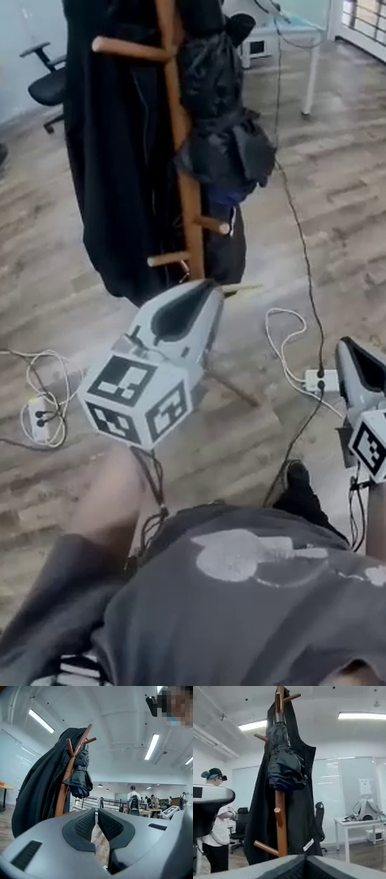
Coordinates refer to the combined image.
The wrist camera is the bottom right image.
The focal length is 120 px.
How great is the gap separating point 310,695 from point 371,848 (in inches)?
155.14

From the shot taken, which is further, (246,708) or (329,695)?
(246,708)

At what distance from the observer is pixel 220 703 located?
289.5 cm

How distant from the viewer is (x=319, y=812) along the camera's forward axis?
2.52m

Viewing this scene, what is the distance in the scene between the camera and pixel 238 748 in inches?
162.01

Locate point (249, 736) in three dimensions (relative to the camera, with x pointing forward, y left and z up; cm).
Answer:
(382.3, 129.0, 146.9)

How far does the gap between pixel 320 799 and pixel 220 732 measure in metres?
3.64

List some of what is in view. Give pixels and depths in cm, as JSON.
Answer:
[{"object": "umbrella", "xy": [283, 757], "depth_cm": 33.2}, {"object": "stand", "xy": [280, 822], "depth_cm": 36.6}, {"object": "white desk", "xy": [371, 824], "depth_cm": 159.6}]

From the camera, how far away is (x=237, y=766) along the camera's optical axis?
404.6 cm

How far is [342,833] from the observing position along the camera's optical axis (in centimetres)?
282.0

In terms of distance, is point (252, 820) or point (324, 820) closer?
point (252, 820)

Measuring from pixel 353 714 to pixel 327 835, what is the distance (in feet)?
10.02

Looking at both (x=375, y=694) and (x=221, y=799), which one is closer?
(x=221, y=799)

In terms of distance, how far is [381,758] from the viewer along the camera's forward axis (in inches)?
124.63

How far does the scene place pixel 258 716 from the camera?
134.85 inches

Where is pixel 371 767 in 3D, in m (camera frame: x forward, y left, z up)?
(3.162, -2.402, 0.491)

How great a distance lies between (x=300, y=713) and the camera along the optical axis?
333.9 cm

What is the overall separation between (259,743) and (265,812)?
3900mm
